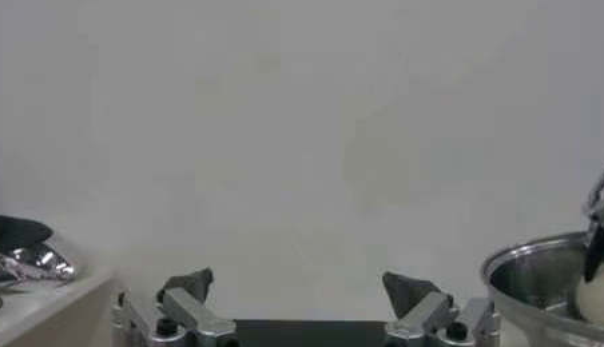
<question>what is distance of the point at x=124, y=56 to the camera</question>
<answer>That's 27.3 inches.</answer>
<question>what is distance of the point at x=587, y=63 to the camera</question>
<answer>That's 25.7 inches.</answer>
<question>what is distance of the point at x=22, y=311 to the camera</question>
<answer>That's 20.5 inches.</answer>
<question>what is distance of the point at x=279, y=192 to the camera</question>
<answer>That's 27.2 inches.</answer>
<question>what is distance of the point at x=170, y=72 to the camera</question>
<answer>That's 27.2 inches.</answer>
